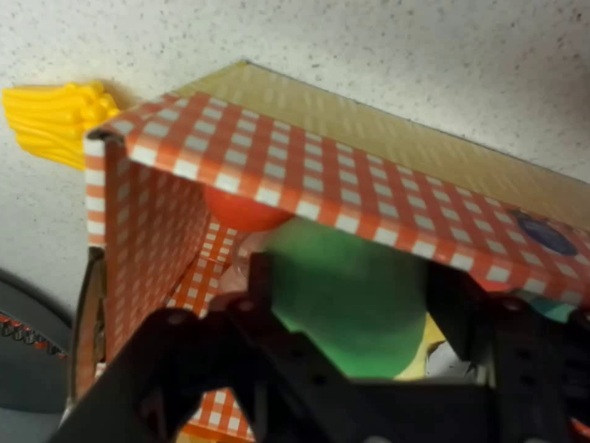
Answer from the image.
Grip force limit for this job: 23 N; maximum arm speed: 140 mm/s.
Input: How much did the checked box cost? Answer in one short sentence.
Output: I can't tell the price of the box from this photo.
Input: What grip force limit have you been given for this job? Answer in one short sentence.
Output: My grip force limit for this job is 23 N.
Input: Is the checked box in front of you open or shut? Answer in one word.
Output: Open
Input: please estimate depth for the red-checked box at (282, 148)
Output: around 131 mm
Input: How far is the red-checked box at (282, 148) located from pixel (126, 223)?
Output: around 55 mm
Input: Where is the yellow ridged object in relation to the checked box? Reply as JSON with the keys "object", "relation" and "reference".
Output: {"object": "yellow ridged object", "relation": "next to", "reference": "checked box"}
